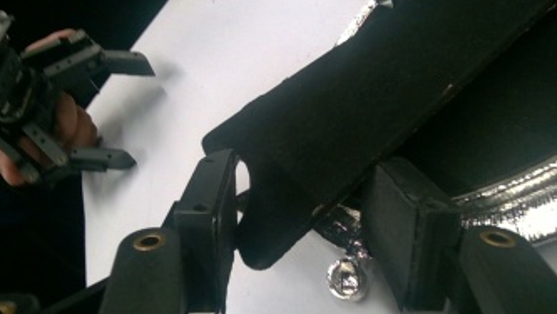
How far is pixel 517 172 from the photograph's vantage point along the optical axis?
0.271 ft

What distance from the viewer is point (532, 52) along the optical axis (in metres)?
0.09

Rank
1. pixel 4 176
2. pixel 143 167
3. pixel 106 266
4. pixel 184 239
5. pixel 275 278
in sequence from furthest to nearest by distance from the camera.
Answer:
pixel 4 176 > pixel 143 167 > pixel 106 266 > pixel 275 278 > pixel 184 239

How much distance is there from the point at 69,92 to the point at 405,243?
33.1cm

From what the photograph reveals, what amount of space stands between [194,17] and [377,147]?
308 mm

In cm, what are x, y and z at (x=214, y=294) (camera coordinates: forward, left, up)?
(7.4, 1.3, -2.8)

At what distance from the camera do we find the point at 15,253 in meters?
0.37

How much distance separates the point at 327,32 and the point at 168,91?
0.16m

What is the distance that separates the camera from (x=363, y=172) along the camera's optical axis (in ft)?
0.30

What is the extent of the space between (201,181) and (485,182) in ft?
0.22

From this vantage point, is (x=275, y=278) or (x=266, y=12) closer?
(x=275, y=278)

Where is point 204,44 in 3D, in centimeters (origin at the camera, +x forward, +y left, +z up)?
(29.9, 6.1, 9.4)

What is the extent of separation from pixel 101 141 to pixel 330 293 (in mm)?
306

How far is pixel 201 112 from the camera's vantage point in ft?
0.80

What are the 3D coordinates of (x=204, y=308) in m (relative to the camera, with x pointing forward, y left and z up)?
(0.075, 0.015, -0.031)

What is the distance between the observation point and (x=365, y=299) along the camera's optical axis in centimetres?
11.1

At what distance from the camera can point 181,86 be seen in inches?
11.38

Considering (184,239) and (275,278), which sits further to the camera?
(275,278)

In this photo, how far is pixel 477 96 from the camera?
0.10 metres

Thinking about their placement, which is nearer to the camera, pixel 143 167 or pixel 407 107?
pixel 407 107

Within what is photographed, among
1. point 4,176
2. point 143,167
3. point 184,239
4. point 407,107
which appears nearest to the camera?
point 184,239

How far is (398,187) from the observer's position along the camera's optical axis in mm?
78

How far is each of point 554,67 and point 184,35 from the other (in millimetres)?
301
